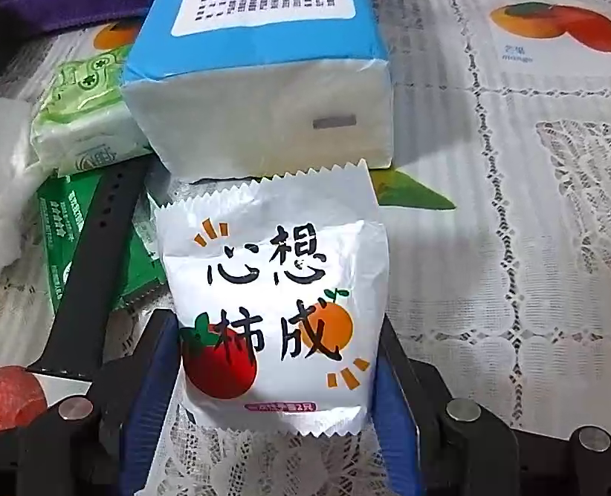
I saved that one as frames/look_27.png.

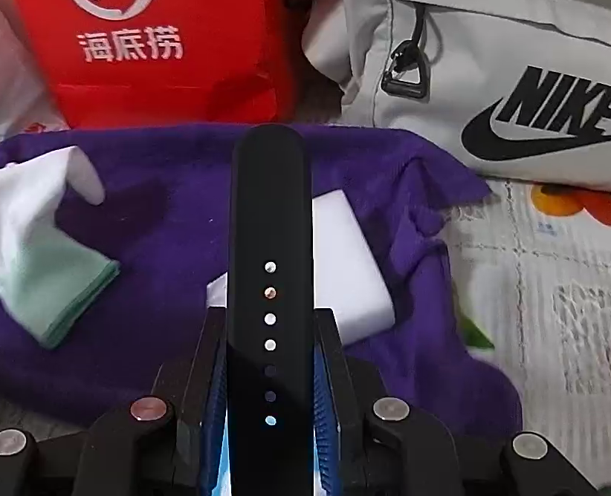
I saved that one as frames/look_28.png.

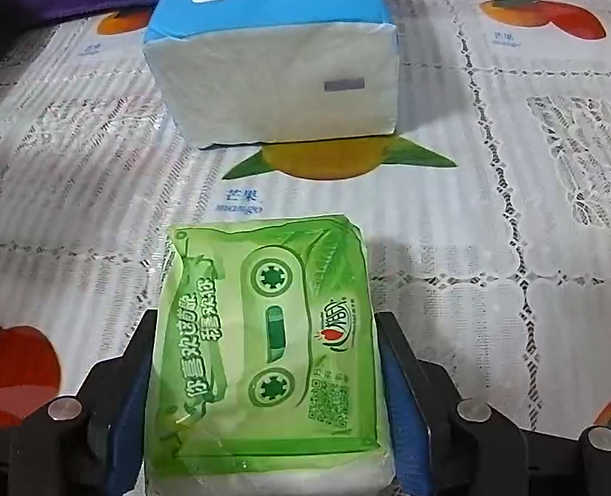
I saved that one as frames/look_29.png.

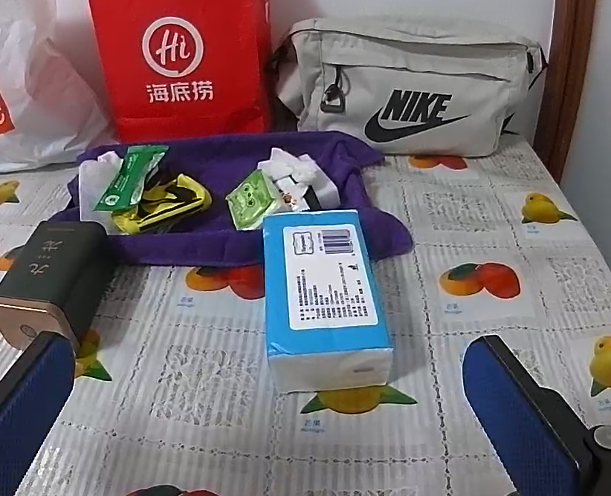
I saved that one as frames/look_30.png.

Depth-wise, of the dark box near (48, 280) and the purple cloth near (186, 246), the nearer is the dark box.
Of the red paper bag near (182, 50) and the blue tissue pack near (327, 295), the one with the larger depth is the red paper bag.
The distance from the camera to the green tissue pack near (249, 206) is 46.8 centimetres.
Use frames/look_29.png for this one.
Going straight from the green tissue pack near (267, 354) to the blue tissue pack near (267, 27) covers 10.3 centimetres.
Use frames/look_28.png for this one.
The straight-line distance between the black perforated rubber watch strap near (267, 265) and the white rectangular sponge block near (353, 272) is 12.3 centimetres.
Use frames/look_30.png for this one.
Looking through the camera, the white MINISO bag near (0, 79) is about 47.3 centimetres away.
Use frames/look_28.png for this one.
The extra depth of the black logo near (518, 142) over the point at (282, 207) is 17.4 centimetres.
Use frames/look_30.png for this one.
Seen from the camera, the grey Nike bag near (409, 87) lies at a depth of 55.7 centimetres.
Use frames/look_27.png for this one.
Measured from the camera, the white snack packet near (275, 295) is 10.4 centimetres away.
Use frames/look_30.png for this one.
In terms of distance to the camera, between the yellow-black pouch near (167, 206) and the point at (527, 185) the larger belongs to the point at (527, 185).
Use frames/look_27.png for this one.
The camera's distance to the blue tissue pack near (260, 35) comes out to 13.4 centimetres.
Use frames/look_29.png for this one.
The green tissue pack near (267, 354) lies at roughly 9.9 centimetres from the camera.
